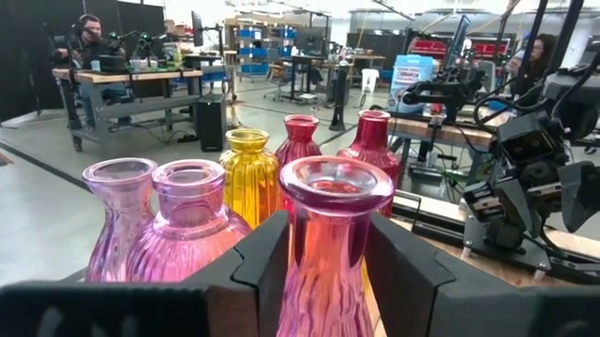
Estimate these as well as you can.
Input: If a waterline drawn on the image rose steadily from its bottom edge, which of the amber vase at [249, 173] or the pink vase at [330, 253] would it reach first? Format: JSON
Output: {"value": "the pink vase"}
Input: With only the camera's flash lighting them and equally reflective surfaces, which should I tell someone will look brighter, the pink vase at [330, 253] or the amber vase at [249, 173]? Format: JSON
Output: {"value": "the pink vase"}
